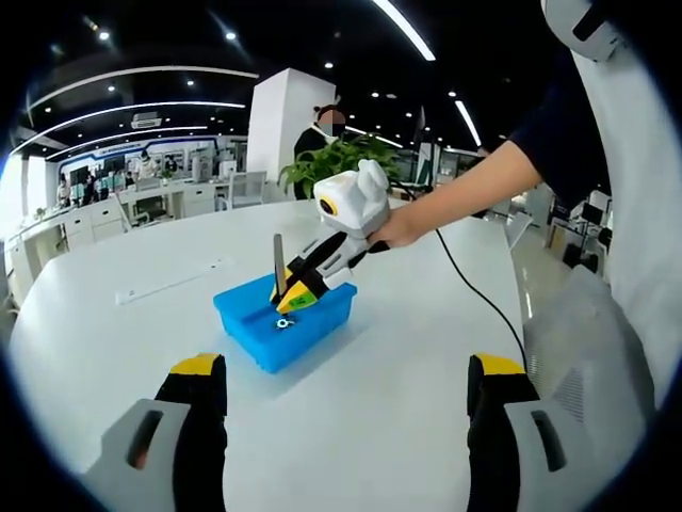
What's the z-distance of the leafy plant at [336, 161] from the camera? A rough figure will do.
26 inches

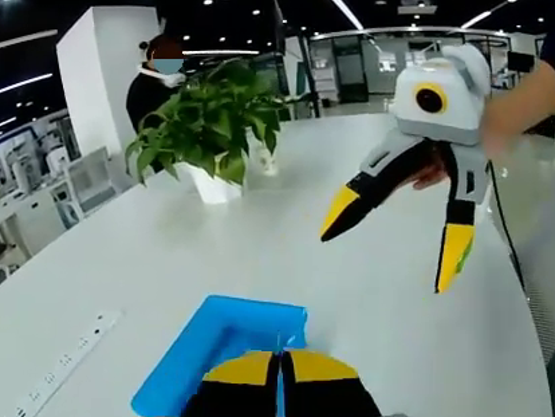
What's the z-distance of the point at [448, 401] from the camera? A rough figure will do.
7 inches

